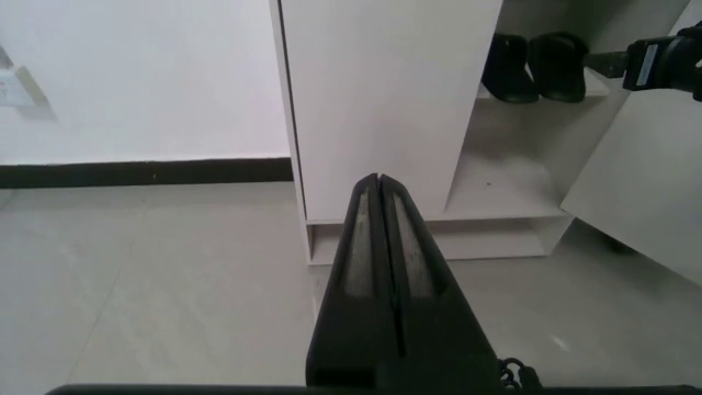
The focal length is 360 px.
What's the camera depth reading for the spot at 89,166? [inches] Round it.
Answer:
About 25 in.
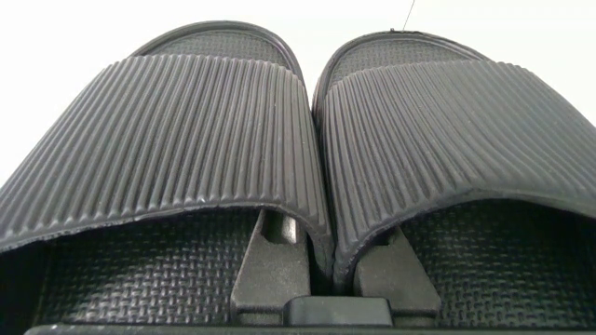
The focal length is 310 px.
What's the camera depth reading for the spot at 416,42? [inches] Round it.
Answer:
About 5 in.
